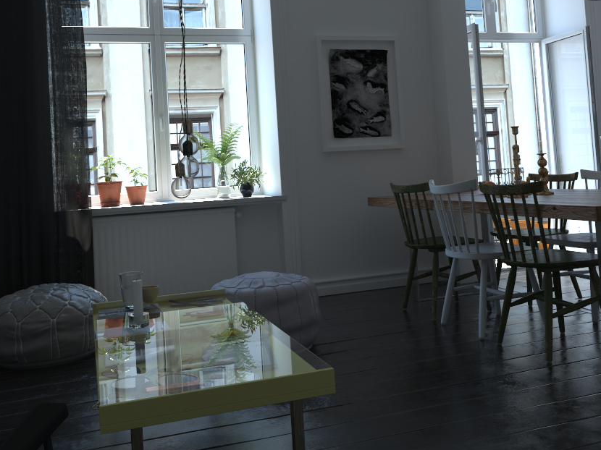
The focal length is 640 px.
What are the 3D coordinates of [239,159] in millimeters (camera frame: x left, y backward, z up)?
(493, -5105, 528)

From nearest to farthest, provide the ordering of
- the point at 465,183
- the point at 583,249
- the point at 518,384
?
the point at 518,384, the point at 465,183, the point at 583,249

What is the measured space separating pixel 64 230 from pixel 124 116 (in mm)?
1098

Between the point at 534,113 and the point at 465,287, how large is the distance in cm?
1275

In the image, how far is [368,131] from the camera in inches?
194

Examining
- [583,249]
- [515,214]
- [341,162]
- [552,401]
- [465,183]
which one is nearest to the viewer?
[552,401]

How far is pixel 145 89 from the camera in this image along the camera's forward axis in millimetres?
4831

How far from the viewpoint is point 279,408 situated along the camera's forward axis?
8.66 ft

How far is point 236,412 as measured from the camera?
263cm

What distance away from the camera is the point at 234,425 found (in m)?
2.49

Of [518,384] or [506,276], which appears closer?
[518,384]

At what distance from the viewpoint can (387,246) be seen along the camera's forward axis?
5.03 metres

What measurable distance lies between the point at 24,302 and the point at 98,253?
3.23ft

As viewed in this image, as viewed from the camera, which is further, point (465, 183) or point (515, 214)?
point (465, 183)

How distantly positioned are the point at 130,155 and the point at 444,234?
2.49 meters

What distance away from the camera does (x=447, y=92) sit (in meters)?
4.91

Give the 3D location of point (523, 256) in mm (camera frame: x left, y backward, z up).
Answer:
(-1056, -3085, -145)

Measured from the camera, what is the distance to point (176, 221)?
451cm

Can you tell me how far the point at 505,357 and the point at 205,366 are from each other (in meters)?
5.99

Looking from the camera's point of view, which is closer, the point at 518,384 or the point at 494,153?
the point at 518,384

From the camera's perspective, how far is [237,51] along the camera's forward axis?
16.6 ft

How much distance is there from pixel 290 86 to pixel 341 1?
805mm

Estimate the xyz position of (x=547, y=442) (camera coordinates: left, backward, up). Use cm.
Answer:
(-80, -219, -70)
